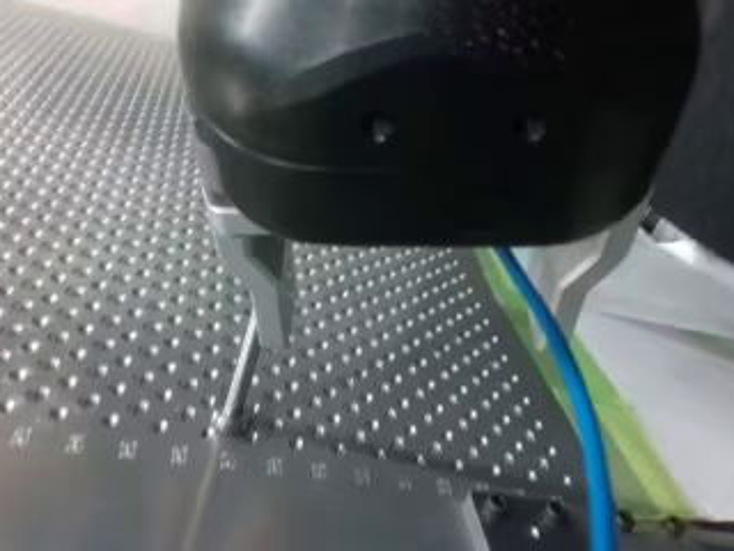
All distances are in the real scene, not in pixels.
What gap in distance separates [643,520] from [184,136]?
1.453 ft

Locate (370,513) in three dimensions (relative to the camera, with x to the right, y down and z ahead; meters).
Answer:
(0.001, 0.100, 0.289)

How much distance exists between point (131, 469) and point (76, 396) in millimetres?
47

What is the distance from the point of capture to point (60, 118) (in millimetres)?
535

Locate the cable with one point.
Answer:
[569,379]

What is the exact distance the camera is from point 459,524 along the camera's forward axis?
30.1 cm

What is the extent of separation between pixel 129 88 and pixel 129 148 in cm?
14.1

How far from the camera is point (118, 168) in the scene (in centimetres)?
49.3

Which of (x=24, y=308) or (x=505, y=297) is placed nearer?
(x=24, y=308)

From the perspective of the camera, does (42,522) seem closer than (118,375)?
Yes

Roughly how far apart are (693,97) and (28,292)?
0.812 metres

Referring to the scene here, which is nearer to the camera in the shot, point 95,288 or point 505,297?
point 95,288

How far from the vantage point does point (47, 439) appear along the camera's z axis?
0.883ft

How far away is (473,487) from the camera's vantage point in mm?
323

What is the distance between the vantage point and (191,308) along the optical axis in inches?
14.74

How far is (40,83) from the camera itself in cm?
58.1

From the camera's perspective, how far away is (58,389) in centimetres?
29.4

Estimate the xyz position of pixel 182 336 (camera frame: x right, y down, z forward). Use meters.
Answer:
(-0.093, 0.031, 0.351)
